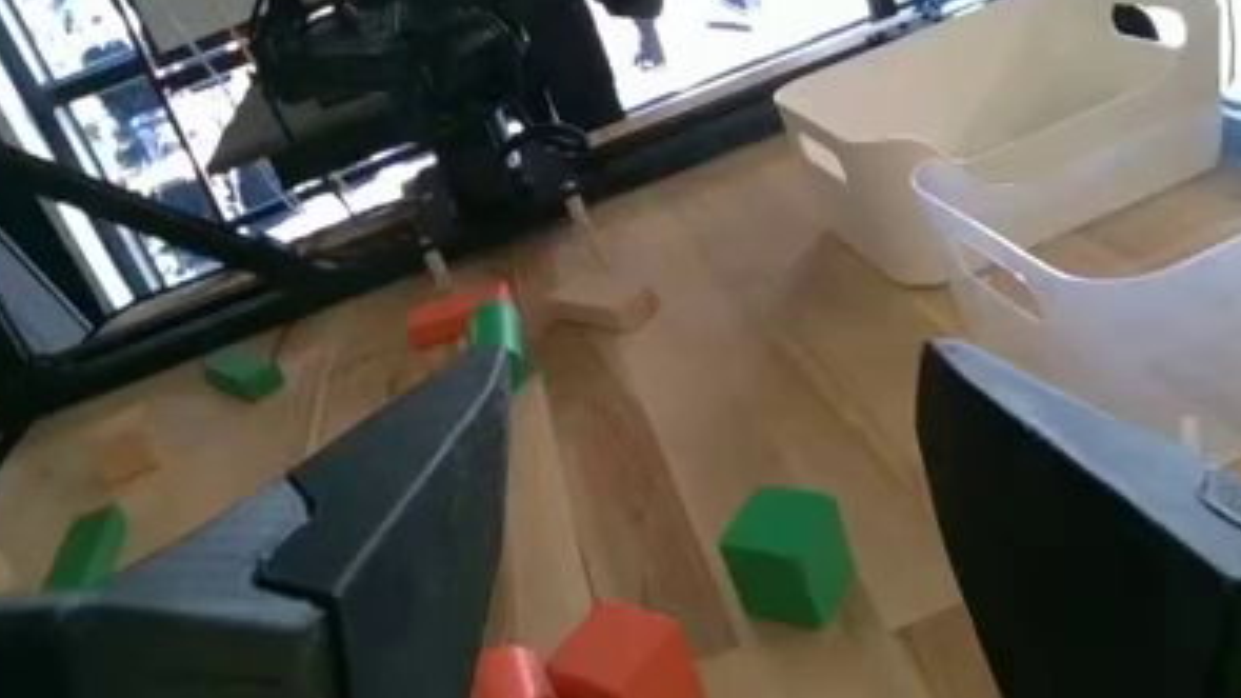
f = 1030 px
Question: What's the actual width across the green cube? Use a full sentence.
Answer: For the green cube, the width is 43 millimeters.

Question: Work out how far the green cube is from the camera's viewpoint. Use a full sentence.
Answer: From the lens, the green cube is about 318 millimeters away.

